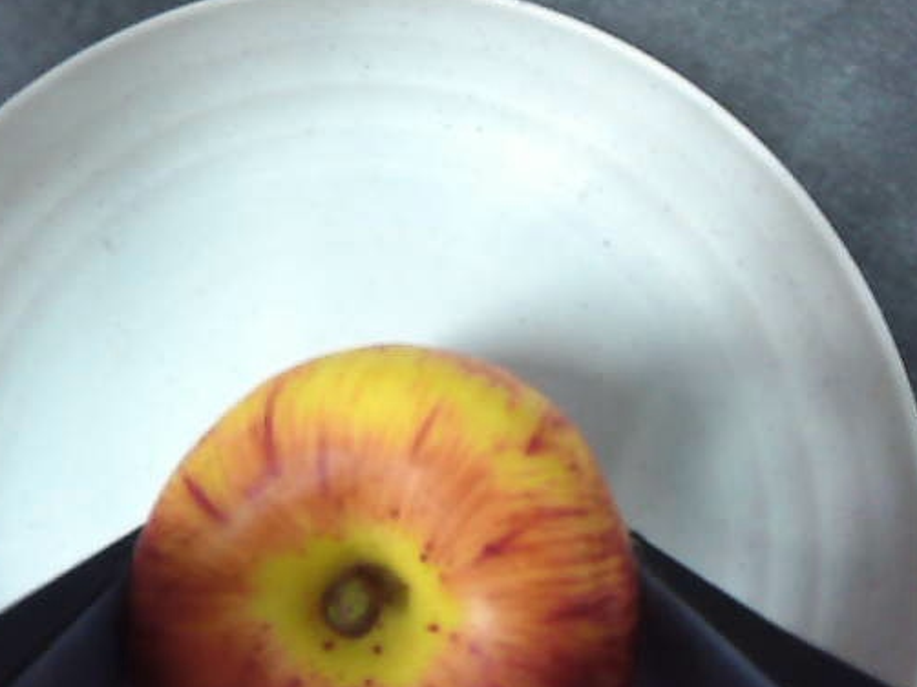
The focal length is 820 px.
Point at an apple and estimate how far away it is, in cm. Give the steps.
Pixel: (386, 565)
Opposite edges: (130, 587), (636, 583)
Apparent size = sqrt((636 - 130)^2 + (587 - 583)^2) = 506 px
Real size ≈ 6.3 cm
Distance from the camera = focal length * real size / apparent size = 820 * 6.3 / 506 = 10.2 cm
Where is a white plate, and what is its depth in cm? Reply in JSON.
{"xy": [276, 176], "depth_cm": 16.8}
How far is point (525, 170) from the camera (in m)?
0.160
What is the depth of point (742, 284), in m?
0.146
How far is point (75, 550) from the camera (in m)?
0.166
